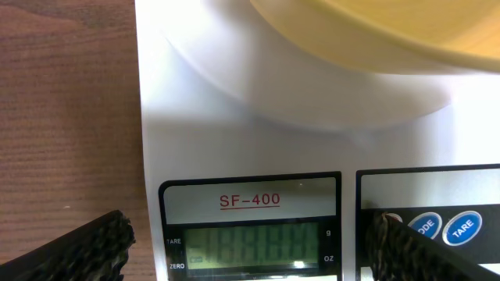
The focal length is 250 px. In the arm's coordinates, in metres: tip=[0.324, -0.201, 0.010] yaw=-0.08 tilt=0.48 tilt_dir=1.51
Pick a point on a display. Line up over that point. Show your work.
Display: at (276, 244)
Where the gripper would land: (249, 229)
Error right in the image ≈ 0.011 m
Error up in the image ≈ -0.006 m
Image right, in the arm's axes = (cos(yaw), sin(yaw)) = (cos(-0.08), sin(-0.08)) = (0.997, -0.080)
Image up, in the arm's axes = (-sin(yaw), cos(yaw)) = (0.080, 0.997)
Move = error right × image right + error up × image up = 0.011 × (0.997, -0.080) + (-0.006) × (0.080, 0.997) = (0.010, -0.007) m
Target = tip + move = (0.324, -0.201) + (0.010, -0.007) = (0.334, -0.208) m
Distance to move = √(0.010² + (-0.007)²) = 0.012 m
Already lined up (within 0.02 m)? 0.012 < 0.02, so yes
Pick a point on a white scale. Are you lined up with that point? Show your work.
White scale: at (211, 140)
Where the gripper would land: (249, 229)
Error right in the image ≈ -0.014 m
Error up in the image ≈ 0.033 m
Image right, in the arm's axes = (cos(yaw), sin(yaw)) = (cos(-0.08), sin(-0.08)) = (0.997, -0.080)
Image up, in the arm's axes = (-sin(yaw), cos(yaw)) = (0.080, 0.997)
Move = error right × image right + error up × image up = -0.014 × (0.997, -0.080) + 0.033 × (0.080, 0.997) = (-0.011, 0.034) m
Target = tip + move = (0.324, -0.201) + (-0.011, 0.034) = (0.313, -0.167) m
Distance to move = √((-0.011)² + 0.034²) = 0.036 m
Lined up (within 0.02 m)? 0.036 ≥ 0.02, so no
